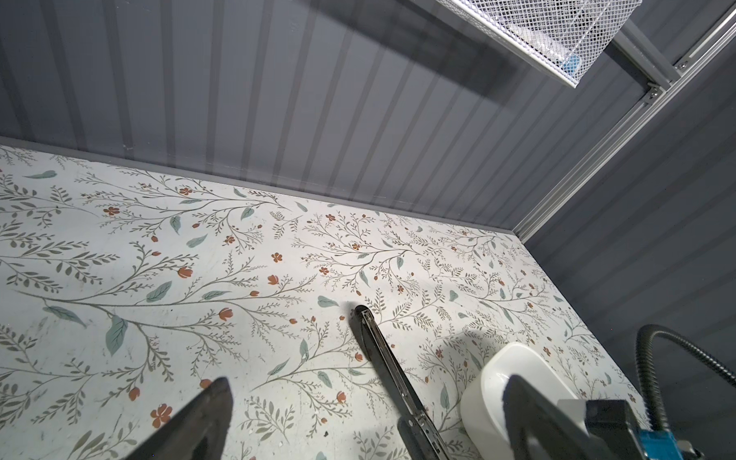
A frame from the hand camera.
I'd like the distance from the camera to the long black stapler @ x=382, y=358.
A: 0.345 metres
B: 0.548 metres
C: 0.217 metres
A
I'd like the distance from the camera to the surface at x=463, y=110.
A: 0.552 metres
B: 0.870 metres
A
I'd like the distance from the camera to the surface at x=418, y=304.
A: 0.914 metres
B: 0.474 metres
B
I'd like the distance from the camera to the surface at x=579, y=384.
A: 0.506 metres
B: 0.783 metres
A
